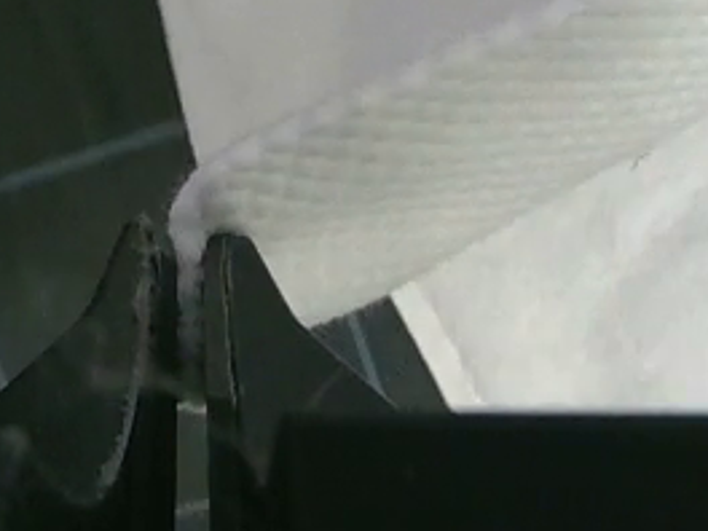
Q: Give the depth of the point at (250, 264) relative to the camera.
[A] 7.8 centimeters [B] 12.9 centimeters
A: [B] 12.9 centimeters
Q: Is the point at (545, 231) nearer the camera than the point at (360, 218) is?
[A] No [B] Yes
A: [A] No
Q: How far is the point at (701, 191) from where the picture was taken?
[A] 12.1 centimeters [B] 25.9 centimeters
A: [B] 25.9 centimeters
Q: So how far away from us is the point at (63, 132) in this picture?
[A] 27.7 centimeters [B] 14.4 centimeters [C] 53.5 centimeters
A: [A] 27.7 centimeters
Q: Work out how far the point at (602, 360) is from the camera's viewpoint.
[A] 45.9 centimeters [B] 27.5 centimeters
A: [B] 27.5 centimeters
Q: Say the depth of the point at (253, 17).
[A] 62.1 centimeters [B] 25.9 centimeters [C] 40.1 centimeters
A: [B] 25.9 centimeters
